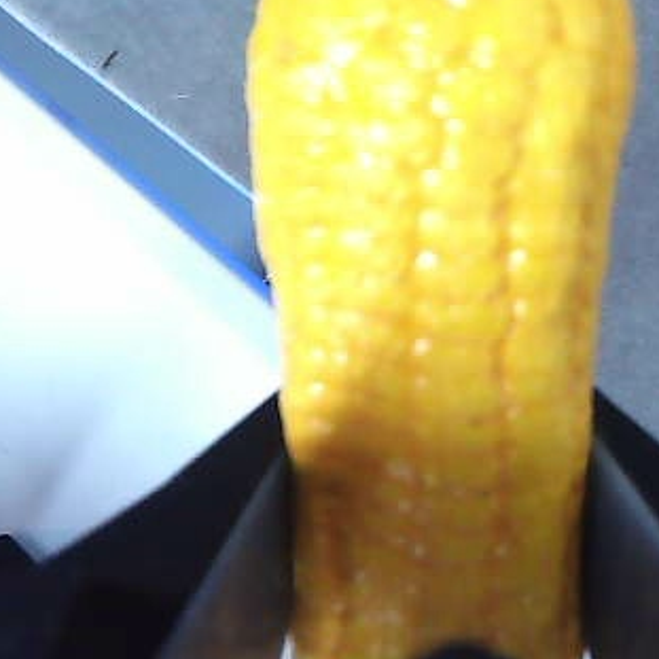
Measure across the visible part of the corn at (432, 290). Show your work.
True size ≈ 3.4 cm
Edge pixels: (274, 290), (600, 290)
Size in pixels = 600 - 274 = 326 px
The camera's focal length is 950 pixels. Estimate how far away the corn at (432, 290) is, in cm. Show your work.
Distance from the camera = focal length × true size / size in pixels = 950 × 3.4 / 326 = 9.9 cm
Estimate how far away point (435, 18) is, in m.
0.087
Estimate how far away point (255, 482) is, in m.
0.097
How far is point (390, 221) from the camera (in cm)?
9.0
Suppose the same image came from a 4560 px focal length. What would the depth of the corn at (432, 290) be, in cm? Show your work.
Distance from the camera = focal length × true size / size in pixels = 4560 × 3.4 / 326 = 47.6 cm
